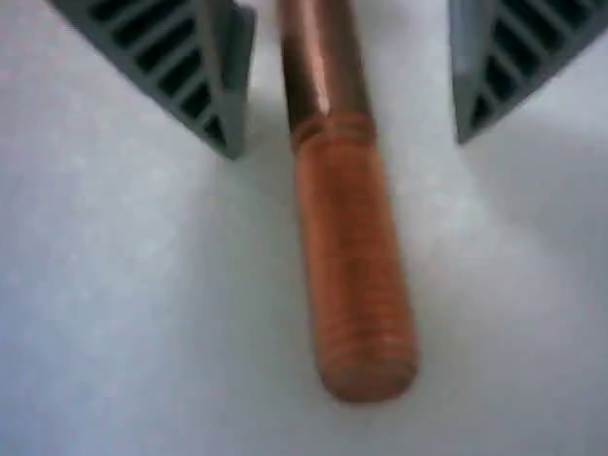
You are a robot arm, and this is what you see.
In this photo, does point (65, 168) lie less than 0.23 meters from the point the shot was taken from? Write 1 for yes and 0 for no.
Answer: 1
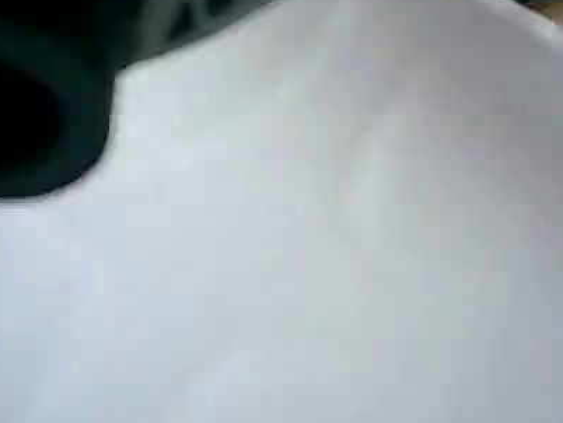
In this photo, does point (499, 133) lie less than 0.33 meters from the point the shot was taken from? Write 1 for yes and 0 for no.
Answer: 1
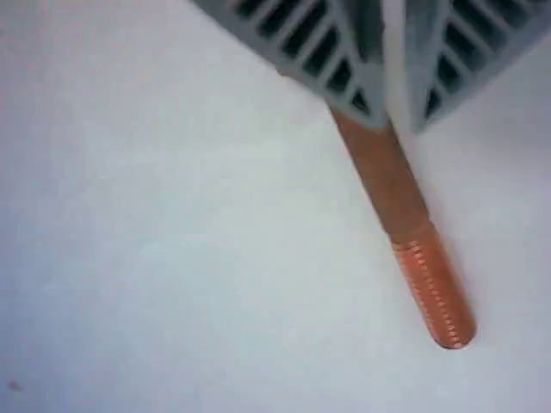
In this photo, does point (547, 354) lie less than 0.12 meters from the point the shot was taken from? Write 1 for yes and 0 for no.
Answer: 0
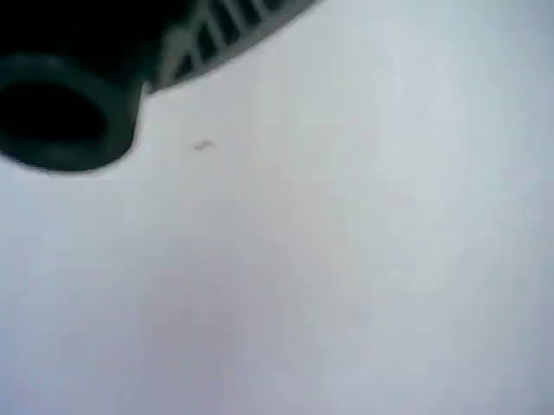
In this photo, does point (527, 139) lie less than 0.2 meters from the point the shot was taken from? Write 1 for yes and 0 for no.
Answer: 0
